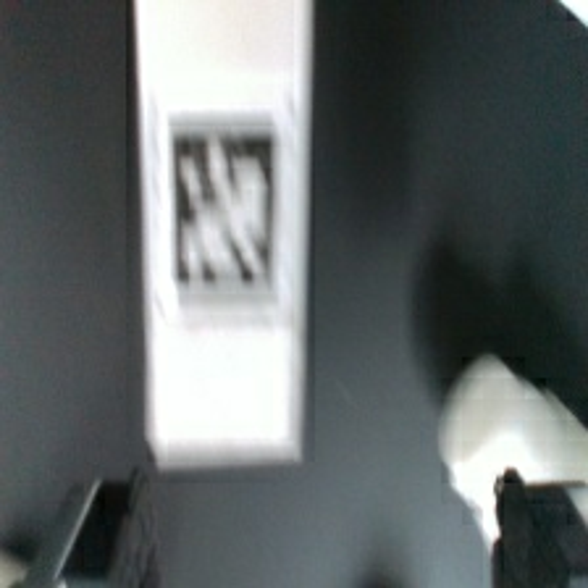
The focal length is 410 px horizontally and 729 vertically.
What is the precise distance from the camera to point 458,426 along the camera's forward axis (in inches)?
4.34

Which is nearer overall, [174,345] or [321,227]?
[174,345]

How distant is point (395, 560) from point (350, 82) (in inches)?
3.24

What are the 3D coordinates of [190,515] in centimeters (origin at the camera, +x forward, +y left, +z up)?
(12.3, 3.2, -3.8)

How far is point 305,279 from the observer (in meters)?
0.114

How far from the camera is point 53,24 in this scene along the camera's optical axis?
0.334 feet

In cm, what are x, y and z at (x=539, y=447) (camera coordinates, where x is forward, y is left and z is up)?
(10.1, -5.9, -2.2)

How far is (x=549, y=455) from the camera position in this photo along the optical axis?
0.102 metres

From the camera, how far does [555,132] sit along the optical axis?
0.369ft

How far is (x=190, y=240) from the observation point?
0.084 m

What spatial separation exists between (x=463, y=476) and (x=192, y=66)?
86 millimetres

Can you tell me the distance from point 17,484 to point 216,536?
0.057m

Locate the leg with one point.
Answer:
[232, 250]

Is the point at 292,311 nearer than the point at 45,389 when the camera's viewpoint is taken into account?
Yes

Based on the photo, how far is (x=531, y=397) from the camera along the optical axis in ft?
0.346

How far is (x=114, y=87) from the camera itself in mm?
105
